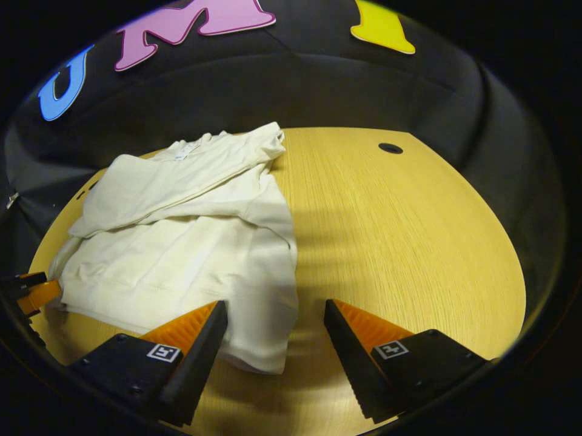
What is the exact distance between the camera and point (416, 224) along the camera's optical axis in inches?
8.37

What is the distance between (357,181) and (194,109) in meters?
0.41

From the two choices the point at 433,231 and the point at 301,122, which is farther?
the point at 301,122

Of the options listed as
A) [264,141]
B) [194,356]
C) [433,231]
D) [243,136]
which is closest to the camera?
[194,356]

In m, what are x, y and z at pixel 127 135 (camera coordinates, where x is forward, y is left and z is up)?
(0.366, 0.466, 0.282)

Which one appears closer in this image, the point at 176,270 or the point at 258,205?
the point at 176,270

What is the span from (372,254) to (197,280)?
0.17m

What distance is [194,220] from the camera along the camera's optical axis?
220 mm

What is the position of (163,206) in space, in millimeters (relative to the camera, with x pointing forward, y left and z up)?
(232, 179, 20)

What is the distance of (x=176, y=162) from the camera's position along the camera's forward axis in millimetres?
345

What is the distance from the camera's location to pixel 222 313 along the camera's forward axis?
4.82 inches

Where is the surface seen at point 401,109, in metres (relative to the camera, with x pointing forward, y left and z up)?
(0.389, -0.309, 0.333)

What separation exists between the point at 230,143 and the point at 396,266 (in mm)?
381

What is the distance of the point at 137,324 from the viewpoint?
0.12m

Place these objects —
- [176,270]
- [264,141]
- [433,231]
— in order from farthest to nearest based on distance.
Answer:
[264,141], [433,231], [176,270]

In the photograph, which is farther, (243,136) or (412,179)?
(243,136)

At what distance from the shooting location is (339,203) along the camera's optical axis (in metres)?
0.25

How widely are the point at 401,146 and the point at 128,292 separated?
58.7 centimetres

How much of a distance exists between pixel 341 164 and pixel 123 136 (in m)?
0.60

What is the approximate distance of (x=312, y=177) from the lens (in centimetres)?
29.3

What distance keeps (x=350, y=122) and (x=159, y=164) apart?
19.20 inches

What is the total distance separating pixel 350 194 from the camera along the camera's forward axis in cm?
25.9

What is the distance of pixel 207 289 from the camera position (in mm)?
147
